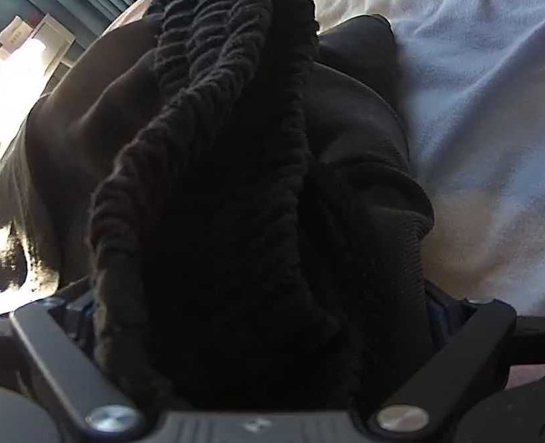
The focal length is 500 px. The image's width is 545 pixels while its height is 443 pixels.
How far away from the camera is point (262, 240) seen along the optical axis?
0.11 metres

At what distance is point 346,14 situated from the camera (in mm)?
310

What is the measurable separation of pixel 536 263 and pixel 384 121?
0.07 meters

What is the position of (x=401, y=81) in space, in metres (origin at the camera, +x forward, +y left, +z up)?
(0.230, -0.064, 0.068)

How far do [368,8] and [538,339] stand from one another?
10.42 inches

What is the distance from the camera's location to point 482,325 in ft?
0.28

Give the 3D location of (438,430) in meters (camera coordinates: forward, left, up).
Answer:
(0.059, -0.022, -0.028)

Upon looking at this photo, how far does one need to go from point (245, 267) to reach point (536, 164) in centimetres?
11.5

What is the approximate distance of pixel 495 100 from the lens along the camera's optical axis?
0.18m

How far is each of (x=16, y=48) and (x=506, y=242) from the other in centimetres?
178.9

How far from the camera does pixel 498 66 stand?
182 mm

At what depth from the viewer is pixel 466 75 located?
200 millimetres

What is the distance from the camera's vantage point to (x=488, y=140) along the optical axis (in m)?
0.17

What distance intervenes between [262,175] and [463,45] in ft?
0.51

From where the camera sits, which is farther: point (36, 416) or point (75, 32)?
point (75, 32)

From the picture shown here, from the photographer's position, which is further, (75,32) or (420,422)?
(75,32)

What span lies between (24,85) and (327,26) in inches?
60.08

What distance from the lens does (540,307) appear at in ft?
0.42

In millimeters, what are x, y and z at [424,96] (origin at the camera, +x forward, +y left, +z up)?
(212, -69, 55)

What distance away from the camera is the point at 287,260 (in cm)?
10.6
